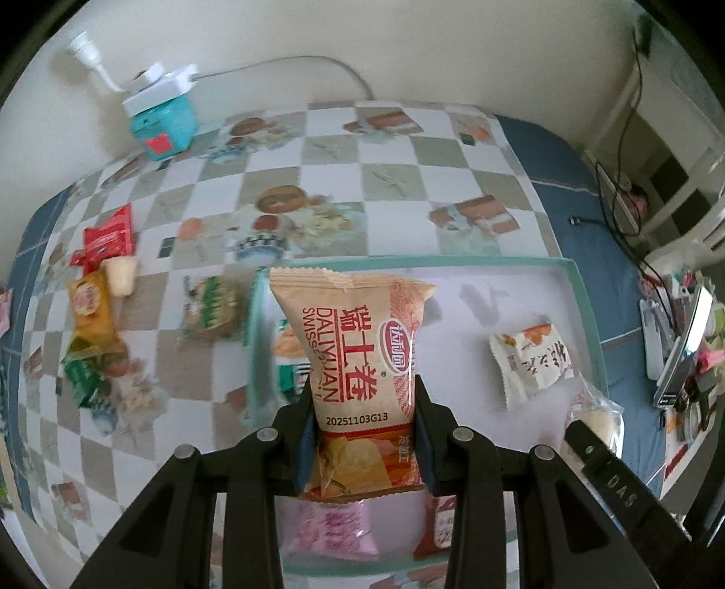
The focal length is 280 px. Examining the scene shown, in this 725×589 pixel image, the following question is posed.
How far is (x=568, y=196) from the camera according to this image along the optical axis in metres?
0.282

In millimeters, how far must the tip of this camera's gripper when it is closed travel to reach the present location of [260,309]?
101

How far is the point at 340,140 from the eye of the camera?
0.290 metres

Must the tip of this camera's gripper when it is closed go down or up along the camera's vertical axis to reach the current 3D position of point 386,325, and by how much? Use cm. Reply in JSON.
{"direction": "up", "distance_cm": 3.0}

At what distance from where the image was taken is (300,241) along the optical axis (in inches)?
9.38

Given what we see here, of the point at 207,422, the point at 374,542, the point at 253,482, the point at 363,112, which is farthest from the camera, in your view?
the point at 363,112

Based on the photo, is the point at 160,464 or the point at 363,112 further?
the point at 363,112

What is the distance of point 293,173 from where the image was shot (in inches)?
10.55

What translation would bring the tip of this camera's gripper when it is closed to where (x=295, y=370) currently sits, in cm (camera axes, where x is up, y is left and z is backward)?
(-0.2, 4.1, -4.0)

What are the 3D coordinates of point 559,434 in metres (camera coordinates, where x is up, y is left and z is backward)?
(-0.109, -0.176, -0.183)

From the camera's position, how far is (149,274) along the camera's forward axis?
225mm

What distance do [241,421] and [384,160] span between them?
0.962 feet

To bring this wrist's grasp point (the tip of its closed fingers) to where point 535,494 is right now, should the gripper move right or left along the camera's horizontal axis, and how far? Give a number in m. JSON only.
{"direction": "right", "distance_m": 0.046}

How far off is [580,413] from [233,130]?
0.500 metres

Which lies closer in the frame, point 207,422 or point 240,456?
point 240,456

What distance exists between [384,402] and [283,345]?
0.109m

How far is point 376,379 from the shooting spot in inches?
3.40

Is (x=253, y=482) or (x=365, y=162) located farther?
(x=365, y=162)

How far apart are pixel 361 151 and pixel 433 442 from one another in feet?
1.001

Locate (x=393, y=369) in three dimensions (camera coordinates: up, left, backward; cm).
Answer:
(-1.9, -1.1, -8.8)

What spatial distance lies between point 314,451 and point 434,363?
0.138m

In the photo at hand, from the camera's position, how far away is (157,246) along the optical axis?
0.772ft

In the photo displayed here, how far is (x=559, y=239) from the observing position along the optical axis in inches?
9.99

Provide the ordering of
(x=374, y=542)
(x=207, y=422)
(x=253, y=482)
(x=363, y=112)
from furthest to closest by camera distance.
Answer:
(x=363, y=112) → (x=207, y=422) → (x=374, y=542) → (x=253, y=482)

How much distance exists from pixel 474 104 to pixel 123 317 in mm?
565

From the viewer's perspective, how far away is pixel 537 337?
0.191 metres

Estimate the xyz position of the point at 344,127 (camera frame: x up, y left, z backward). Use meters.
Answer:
(0.235, 0.021, -0.299)
